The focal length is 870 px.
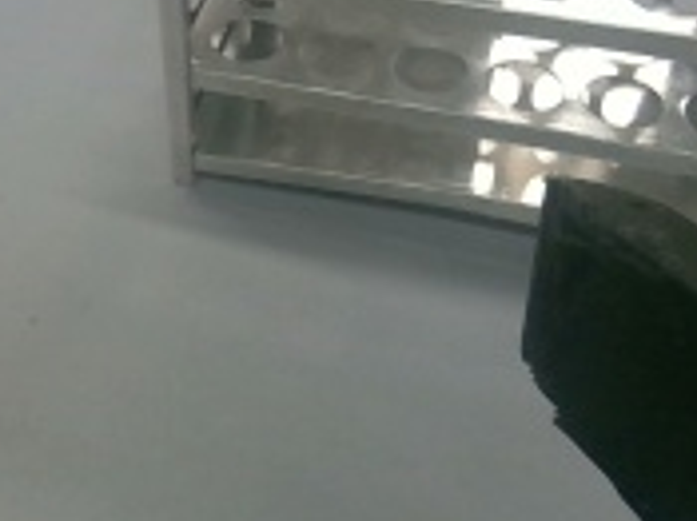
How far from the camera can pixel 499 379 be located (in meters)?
0.217

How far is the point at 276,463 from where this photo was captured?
196mm

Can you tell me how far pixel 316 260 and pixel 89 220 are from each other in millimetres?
64

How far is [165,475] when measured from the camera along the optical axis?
190 millimetres

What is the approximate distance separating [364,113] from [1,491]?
12.4cm

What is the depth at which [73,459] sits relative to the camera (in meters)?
0.190

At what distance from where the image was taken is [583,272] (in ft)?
0.312

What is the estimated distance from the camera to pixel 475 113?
0.710 ft

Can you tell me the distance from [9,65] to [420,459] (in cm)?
18.5

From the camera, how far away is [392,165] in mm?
238

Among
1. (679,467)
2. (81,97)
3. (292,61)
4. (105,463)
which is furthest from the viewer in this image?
(81,97)

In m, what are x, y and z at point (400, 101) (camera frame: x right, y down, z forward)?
(0.012, -0.039, 0.217)

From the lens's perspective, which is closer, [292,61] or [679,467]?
[679,467]

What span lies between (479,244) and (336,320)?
48 mm

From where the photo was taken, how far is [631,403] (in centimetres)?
9.0

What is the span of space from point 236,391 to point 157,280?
0.131 feet

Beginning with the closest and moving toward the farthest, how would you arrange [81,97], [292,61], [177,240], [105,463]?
[105,463], [292,61], [177,240], [81,97]

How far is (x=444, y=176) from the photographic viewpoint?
0.238 m

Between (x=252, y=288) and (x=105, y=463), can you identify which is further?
(x=252, y=288)

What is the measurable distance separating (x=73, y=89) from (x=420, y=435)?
6.16 inches

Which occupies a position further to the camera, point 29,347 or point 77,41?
point 77,41

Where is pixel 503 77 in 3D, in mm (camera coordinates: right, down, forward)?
(36, -44, 216)

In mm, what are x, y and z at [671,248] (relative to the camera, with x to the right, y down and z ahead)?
(30, -1, 89)
